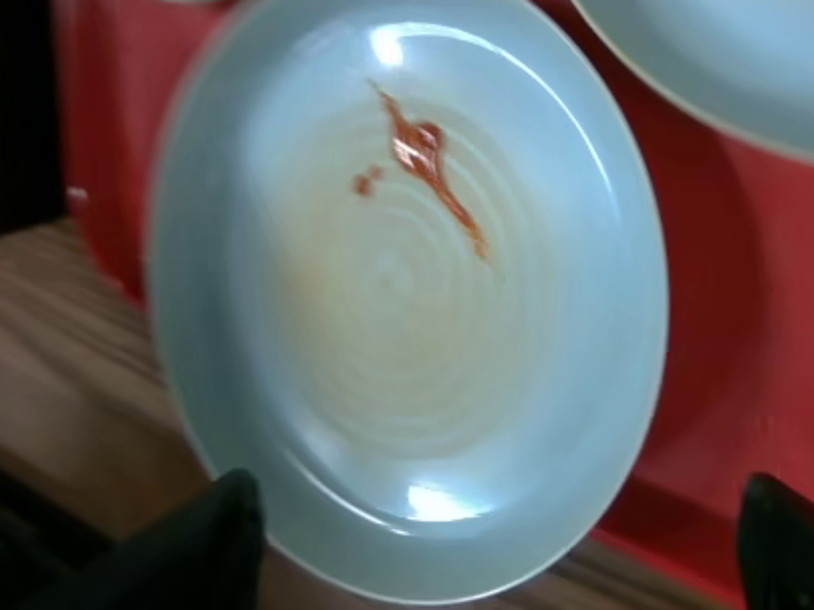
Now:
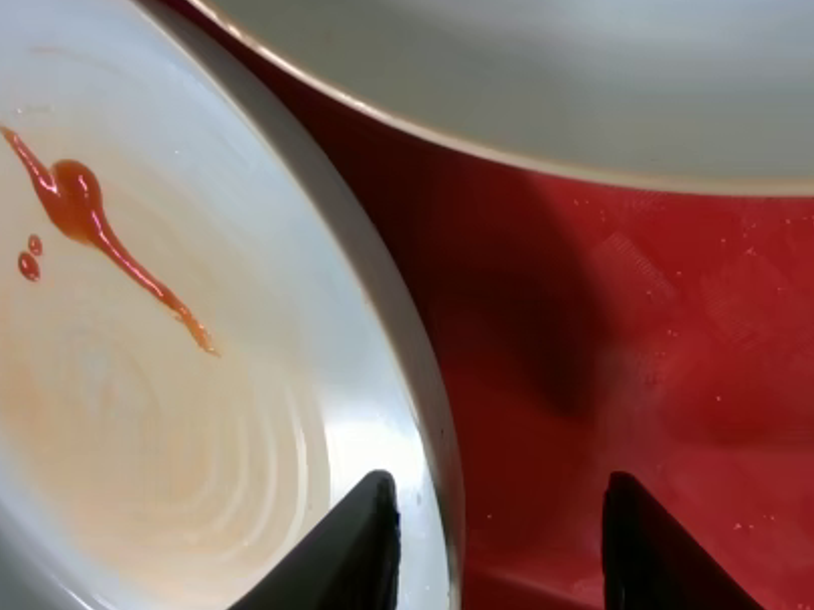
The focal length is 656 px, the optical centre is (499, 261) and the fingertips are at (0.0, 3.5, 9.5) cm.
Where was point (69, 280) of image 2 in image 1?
[391, 199]
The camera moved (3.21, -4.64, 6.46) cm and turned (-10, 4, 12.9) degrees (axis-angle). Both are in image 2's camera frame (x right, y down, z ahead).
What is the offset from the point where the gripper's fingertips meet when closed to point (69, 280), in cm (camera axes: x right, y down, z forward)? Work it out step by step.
In image 1: (391, 199)
Lens distortion: small
Corrected for the turn = (391, 199) rotated by (10, -4, -12.9) degrees = (315, 112)
Parallax in x = 315 - 69 = 246 px
Pixels from centre = 315 - 499 = -184 px
Depth = (focal length * move right - pixels from centre * move ahead) / parallax = (656 * 3.21 - (-184) * 6.46) / 246 = (2105.76 - (-1188.64)) / 246 = 3294.4 / 246 = 13.4 cm
Right of the camera = (x - centre x) * depth / focal length = (69 - 499) * 13.4 / 656 = -8.8 cm
Down from the camera = (y - centre y) * depth / focal length = (280 - 261) * 13.4 / 656 = 0.4 cm
From the fingertips = (right, down, depth) - fingertips = (-8.8, 0.4, 13.4) - (0.0, 3.5, 9.5) = (-8.8, -3.1, 3.9) cm
Between the fingers? no
